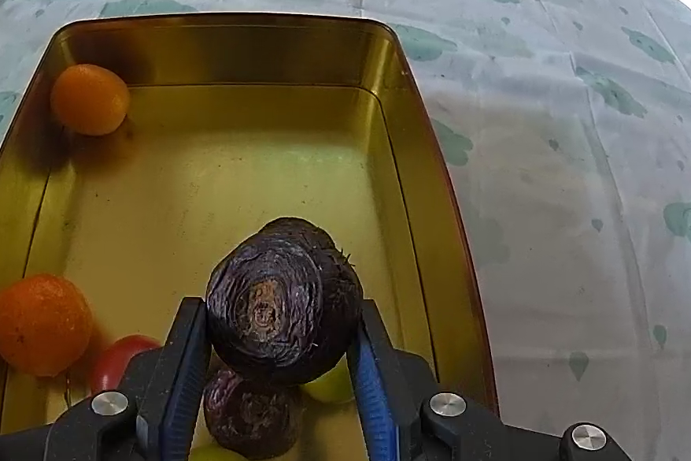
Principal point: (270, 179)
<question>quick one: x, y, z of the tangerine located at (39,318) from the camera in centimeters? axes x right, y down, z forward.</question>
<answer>(-8.0, 4.5, 14.5)</answer>
